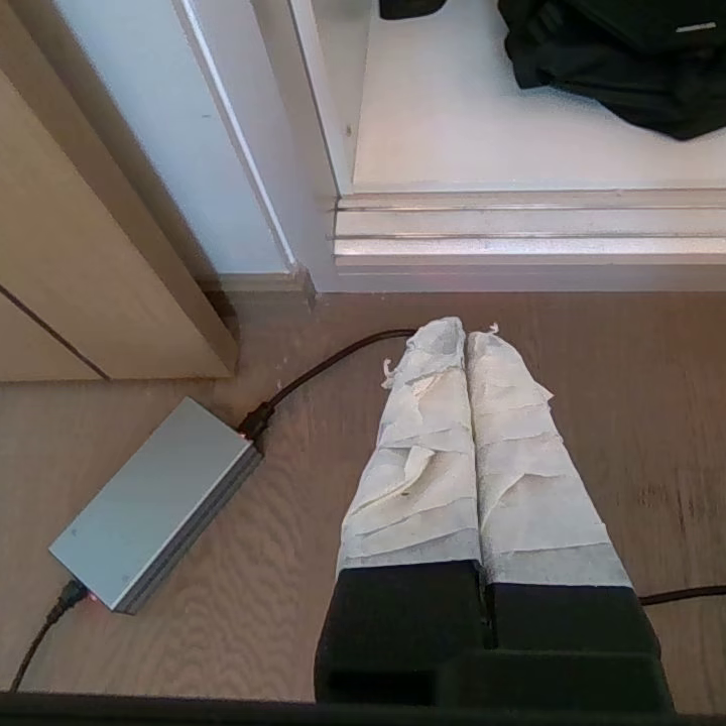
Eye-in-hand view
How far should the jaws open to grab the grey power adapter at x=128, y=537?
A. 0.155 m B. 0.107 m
B.

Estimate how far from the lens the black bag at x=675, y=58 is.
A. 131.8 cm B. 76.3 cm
B.

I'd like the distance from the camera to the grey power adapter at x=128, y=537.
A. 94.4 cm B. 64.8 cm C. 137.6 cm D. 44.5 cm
B.

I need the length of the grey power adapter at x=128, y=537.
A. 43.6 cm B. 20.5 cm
B.

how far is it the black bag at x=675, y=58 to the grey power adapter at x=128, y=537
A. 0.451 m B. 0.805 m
B.

